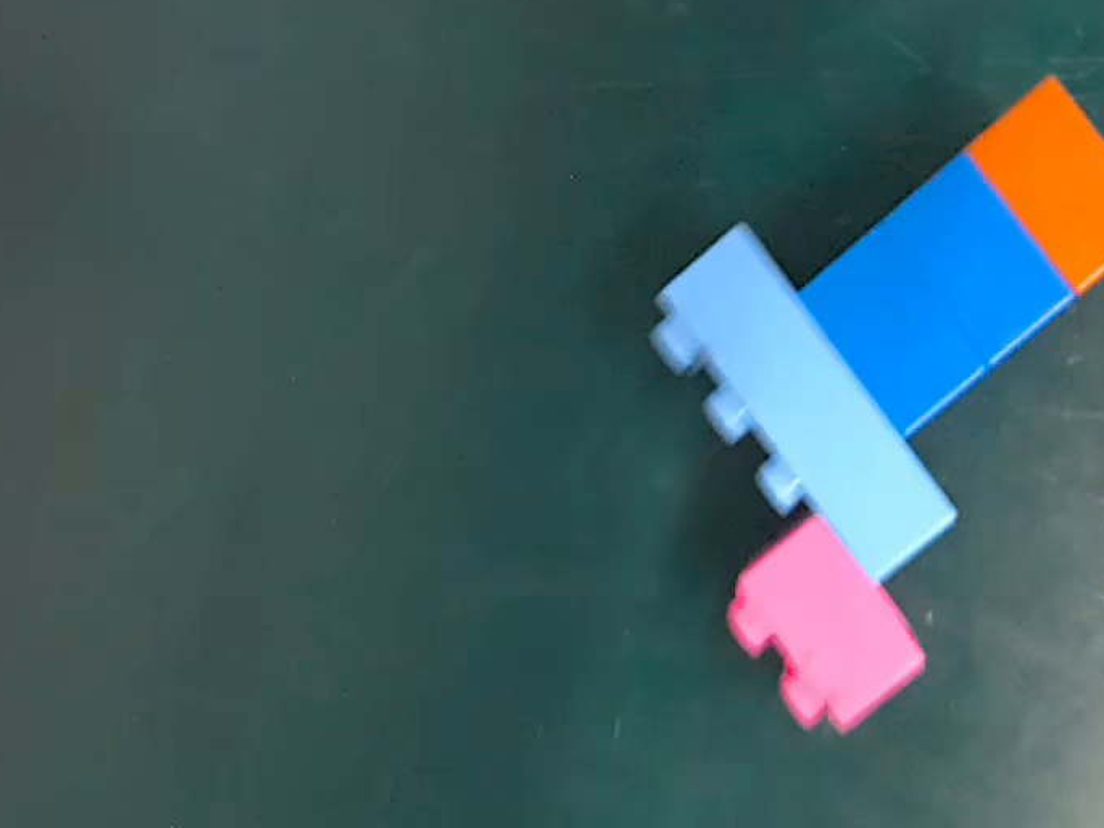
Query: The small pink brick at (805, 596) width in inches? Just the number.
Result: 0.8
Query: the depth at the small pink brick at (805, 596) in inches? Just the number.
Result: 7.5
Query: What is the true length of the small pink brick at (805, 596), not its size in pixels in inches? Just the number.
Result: 1.3
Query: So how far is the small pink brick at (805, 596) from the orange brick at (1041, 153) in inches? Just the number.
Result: 3.2
